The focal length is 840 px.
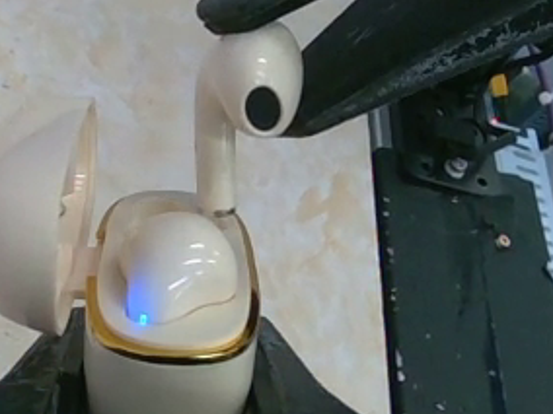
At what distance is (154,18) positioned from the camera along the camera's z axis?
505 millimetres

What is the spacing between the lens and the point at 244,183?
1.534 feet

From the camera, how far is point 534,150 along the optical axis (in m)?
0.594

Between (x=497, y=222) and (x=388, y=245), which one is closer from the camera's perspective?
(x=388, y=245)

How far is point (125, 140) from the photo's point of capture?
1.464 ft

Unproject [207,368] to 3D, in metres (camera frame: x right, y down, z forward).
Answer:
(-0.008, 0.019, 0.099)

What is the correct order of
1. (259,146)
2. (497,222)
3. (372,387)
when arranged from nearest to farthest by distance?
(372,387) < (259,146) < (497,222)

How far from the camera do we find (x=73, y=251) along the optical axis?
0.350 feet

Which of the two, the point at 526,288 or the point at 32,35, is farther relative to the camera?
the point at 526,288

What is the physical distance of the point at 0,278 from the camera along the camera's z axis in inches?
3.83

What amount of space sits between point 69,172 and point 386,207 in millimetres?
406

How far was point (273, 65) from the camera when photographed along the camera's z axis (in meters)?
0.116

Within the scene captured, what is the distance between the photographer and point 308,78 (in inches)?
4.98

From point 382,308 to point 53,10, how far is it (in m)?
0.249

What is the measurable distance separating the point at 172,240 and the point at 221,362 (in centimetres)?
1.7

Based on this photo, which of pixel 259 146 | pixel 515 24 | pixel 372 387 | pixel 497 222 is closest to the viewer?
pixel 515 24

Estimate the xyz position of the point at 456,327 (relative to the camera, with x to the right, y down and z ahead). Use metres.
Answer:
(0.097, 0.067, 0.479)

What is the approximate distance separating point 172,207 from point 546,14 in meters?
0.057

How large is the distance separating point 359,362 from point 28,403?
13.96 inches

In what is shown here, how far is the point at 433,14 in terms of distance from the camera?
0.123 m

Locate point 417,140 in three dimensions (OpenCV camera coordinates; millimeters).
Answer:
(84, -40, 535)

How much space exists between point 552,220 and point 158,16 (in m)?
0.279

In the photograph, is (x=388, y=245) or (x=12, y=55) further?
(x=388, y=245)
